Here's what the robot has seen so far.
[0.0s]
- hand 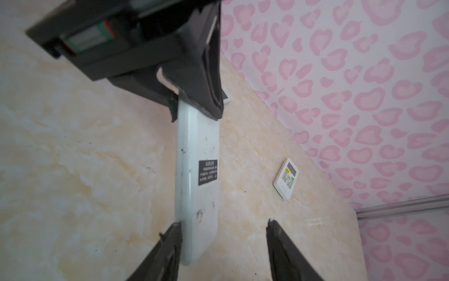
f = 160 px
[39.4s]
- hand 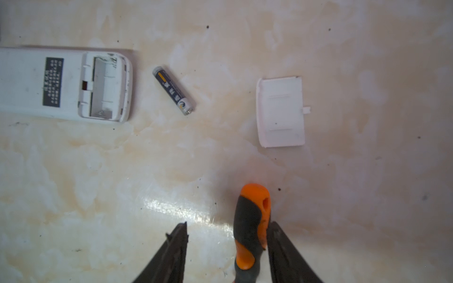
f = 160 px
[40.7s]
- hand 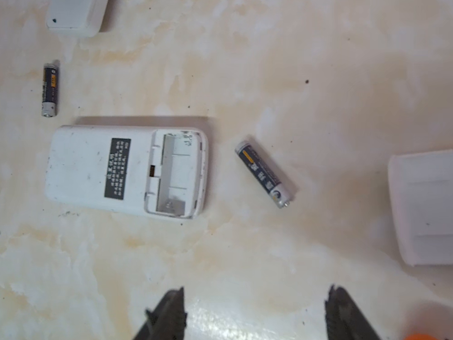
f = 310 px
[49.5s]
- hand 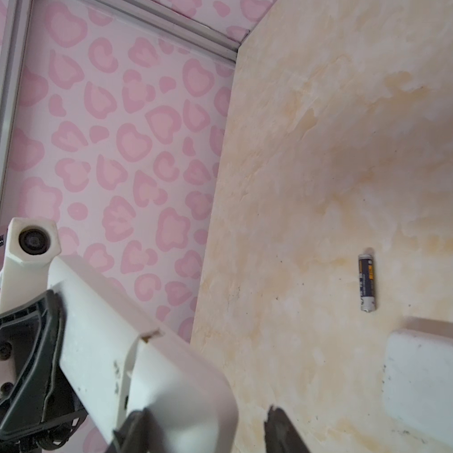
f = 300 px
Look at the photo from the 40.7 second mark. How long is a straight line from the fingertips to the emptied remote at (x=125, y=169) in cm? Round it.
13 cm.
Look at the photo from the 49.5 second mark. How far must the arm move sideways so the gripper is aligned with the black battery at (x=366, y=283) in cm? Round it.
13 cm right to line up with the black battery at (x=366, y=283).
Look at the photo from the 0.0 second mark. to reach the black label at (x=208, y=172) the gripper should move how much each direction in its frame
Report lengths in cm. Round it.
The fingertips need to go 1 cm left, 1 cm up and 4 cm forward.
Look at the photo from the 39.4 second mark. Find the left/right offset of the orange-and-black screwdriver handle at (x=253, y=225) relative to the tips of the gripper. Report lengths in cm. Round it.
Roughly 2 cm right for the orange-and-black screwdriver handle at (x=253, y=225).
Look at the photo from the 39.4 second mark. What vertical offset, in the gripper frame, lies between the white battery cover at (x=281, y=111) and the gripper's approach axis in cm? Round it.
It's 5 cm up.
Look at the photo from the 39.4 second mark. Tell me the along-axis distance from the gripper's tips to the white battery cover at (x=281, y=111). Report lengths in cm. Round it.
Approx. 6 cm.
